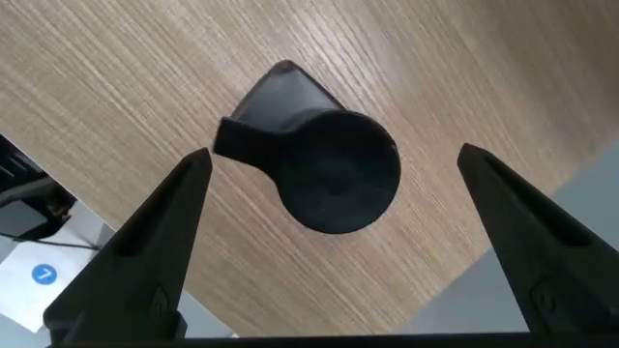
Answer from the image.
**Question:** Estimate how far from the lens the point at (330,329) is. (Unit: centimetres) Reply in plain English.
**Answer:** The range from the camera to the point at (330,329) is 24.5 cm.

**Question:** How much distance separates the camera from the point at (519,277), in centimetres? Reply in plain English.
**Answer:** The point at (519,277) sits 8.6 cm from the camera.

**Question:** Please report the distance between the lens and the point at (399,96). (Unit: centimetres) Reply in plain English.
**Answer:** The camera is separated from the point at (399,96) by 21.9 cm.

